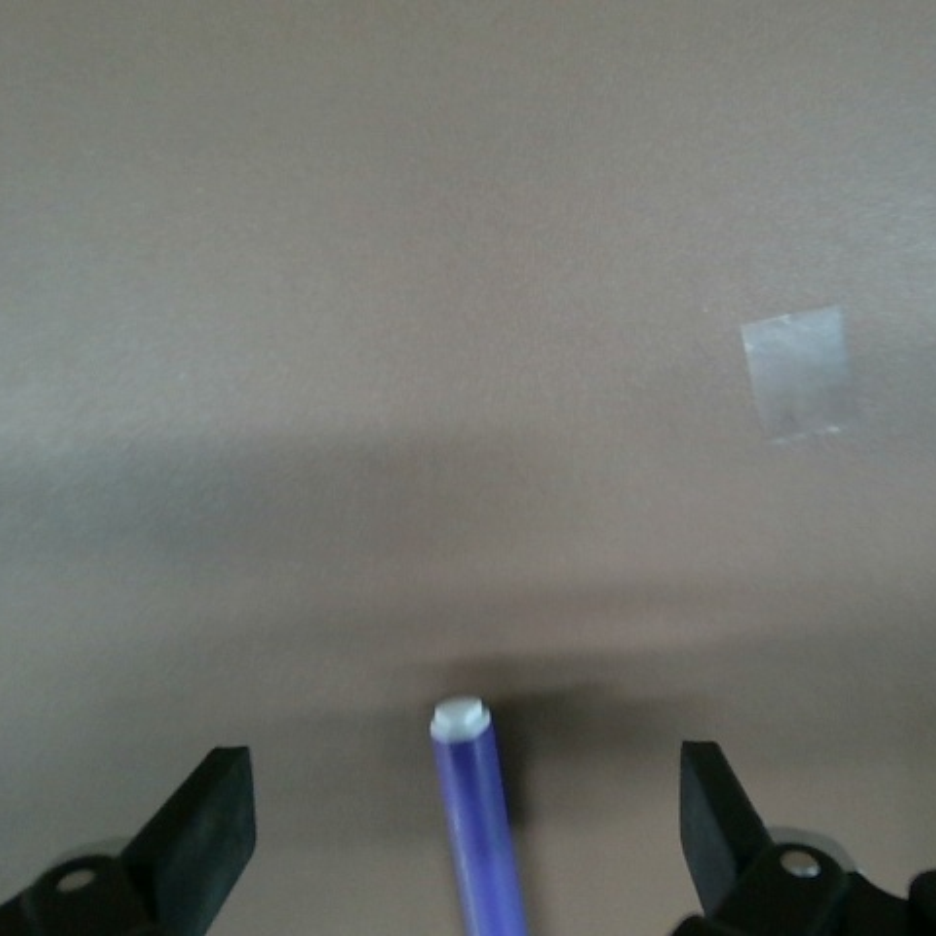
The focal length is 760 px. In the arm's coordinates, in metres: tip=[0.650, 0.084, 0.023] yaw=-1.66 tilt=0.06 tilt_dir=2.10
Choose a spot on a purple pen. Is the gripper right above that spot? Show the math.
Purple pen: at (461, 730)
Where the gripper would land: (482, 704)
Gap right in the image ~ -0.005 m
Gap up in the image ~ -0.004 m
Image right, in the arm's axes = (cos(yaw), sin(yaw)) = (cos(-1.66), sin(-1.66)) = (-0.089, -0.996)
Image up, in the arm's axes = (-sin(yaw), cos(yaw)) = (0.996, -0.089)
Move = gap right * image right + gap up * image up = -0.005 * (-0.089, -0.996) + (-0.004) * (0.996, -0.089) = (-0.004, 0.005) m
New position = tip + move = (0.650, 0.084) + (-0.004, 0.005) = (0.646, 0.089) m
Distance to move = sqrt((-0.004)**2 + 0.005**2) = 0.006 m
Lined up (within 0.02 m)? 0.006 < 0.02, so yes
